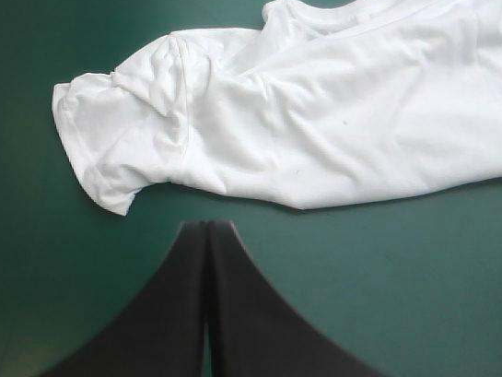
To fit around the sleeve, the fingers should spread 13 centimeters.
